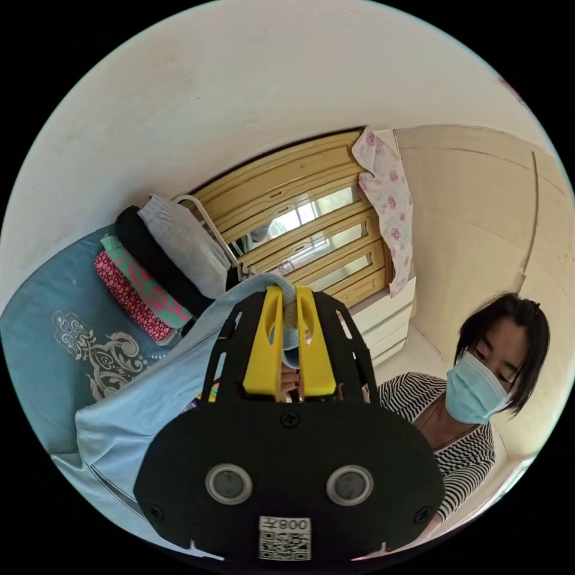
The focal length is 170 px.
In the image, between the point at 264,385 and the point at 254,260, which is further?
the point at 254,260

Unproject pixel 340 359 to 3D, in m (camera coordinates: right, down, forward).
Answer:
(0.023, 0.031, 0.072)

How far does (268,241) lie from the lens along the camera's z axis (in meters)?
1.414

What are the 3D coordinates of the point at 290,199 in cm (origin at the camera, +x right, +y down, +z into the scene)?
(-0.2, -72.1, 116.0)

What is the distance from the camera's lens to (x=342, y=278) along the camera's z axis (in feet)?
6.031

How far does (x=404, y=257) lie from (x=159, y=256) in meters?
2.066

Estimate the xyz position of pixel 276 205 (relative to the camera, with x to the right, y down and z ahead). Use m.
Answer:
(-0.106, -0.672, 1.167)

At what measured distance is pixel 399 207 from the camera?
1.298 metres

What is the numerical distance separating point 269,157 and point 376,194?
0.940m

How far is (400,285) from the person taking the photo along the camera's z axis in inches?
72.84

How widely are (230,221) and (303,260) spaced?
77.7cm

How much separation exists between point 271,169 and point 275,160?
0.071 metres

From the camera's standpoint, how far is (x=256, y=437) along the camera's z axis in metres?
0.041

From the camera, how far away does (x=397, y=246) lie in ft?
4.933

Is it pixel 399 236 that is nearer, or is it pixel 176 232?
pixel 176 232

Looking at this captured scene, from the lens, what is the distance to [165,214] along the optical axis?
1.106 ft

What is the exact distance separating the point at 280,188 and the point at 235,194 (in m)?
0.334

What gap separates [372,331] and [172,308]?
2.718m

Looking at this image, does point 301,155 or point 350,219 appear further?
point 350,219

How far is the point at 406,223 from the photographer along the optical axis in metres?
1.407

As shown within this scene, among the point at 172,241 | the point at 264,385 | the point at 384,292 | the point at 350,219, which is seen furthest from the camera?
the point at 384,292

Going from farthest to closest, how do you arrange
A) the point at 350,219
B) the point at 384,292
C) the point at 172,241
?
the point at 384,292 > the point at 350,219 > the point at 172,241

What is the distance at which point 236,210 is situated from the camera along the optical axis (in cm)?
113.0
